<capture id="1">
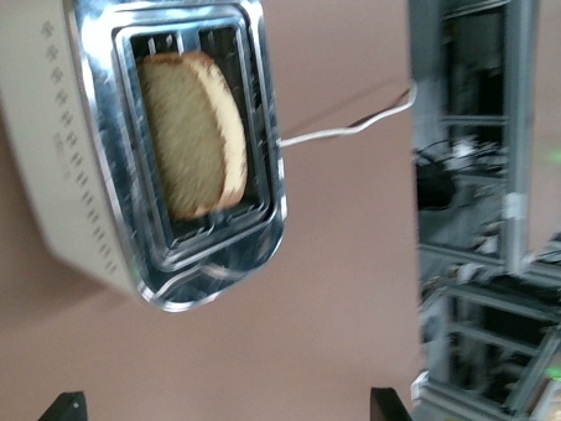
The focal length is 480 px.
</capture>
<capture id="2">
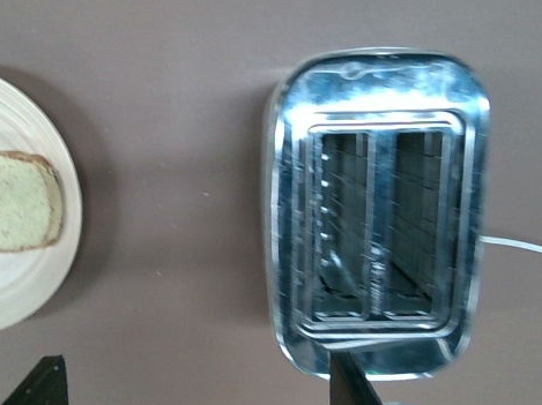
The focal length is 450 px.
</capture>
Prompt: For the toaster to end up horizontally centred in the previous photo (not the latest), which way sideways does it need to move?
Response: right

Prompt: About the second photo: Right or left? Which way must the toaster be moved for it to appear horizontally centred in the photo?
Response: left

